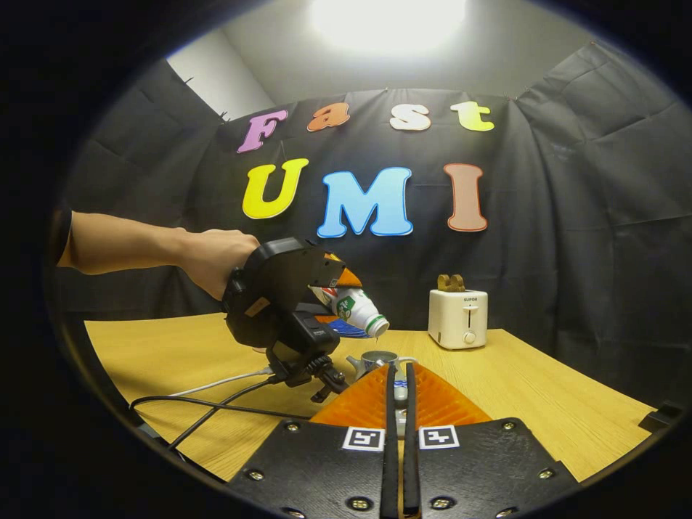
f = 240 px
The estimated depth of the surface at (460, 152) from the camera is 78 cm.
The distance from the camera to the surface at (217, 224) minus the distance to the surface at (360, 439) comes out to 92 cm.
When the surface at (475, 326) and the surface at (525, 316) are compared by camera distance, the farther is the surface at (525, 316).
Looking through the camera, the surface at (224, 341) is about 52 cm away.
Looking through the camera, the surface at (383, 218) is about 81 cm away.
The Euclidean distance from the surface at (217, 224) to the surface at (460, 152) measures 114 cm.
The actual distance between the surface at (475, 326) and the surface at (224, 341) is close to 65 cm.
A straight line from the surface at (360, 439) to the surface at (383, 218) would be 80 cm long.
